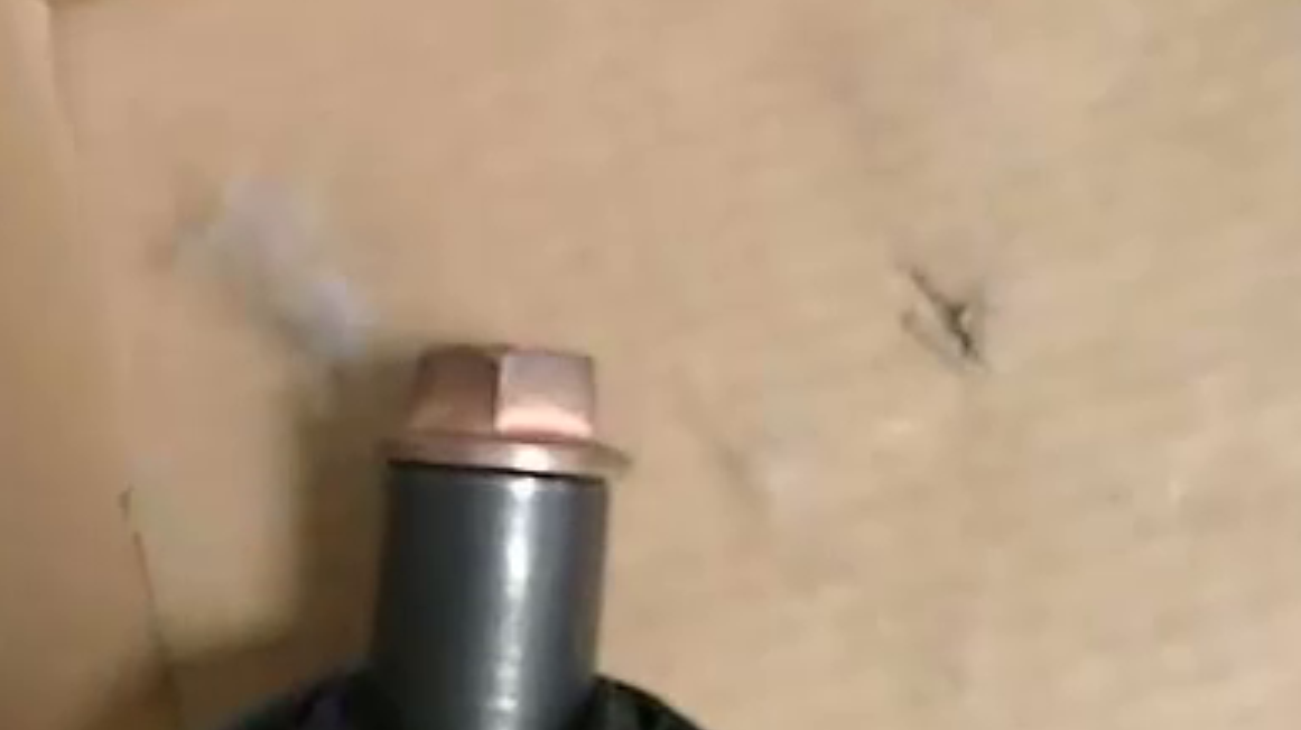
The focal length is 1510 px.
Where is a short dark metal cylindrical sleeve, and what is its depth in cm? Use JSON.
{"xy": [489, 603], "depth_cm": 11.3}
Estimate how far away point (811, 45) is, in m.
0.15
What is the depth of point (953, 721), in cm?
14.0
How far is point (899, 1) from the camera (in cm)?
15.2
